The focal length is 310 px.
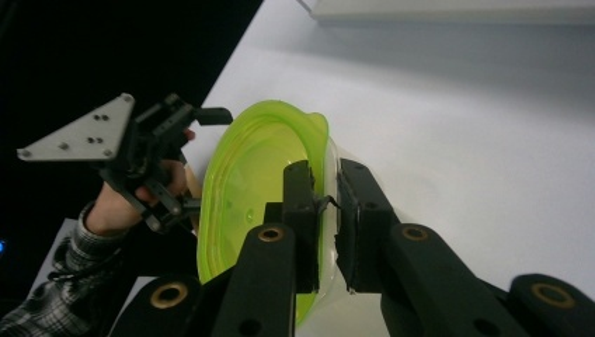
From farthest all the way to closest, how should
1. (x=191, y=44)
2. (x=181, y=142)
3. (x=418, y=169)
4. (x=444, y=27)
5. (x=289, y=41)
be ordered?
(x=191, y=44) > (x=289, y=41) > (x=181, y=142) > (x=444, y=27) > (x=418, y=169)

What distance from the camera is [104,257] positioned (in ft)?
1.266

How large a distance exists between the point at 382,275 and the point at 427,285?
0.075 feet

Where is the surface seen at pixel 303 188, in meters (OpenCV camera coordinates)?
(0.002, 0.006, 0.091)

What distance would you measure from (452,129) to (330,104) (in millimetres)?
117

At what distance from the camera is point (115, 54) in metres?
0.979

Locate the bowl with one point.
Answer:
(246, 176)

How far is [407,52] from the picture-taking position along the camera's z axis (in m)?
0.230

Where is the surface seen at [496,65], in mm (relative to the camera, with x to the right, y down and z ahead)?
(116, -60, 177)

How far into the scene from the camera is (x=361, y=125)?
0.779 ft

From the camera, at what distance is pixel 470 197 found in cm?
16.1

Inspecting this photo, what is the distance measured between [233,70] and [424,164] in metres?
0.368

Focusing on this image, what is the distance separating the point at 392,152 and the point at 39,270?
58.45 inches

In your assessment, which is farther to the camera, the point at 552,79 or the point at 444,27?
the point at 444,27

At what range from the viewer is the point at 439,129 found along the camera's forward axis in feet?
0.616

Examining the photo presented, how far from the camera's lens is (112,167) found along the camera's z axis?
0.877 feet

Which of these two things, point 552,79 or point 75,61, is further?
point 75,61

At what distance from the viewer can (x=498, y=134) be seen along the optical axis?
0.162 metres
